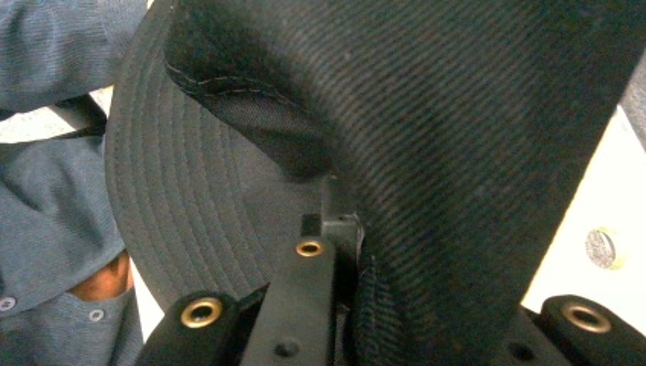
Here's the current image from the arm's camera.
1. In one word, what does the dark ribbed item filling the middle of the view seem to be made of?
Fabric
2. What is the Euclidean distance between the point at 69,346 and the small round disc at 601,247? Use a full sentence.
A straight line from the point at 69,346 to the small round disc at 601,247 would be 58.4 cm long.
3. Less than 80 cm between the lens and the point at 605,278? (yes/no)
Yes.
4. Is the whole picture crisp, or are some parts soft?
Some parts look soft and slightly blurry, especially toward the edges.
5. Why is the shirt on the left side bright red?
It isn't red; it's blue.
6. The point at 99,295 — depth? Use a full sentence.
Seen from the camera, the point at 99,295 lies at a depth of 36.4 cm.
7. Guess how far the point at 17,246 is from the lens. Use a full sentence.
Looking through the camera, the point at 17,246 is about 34.5 cm away.
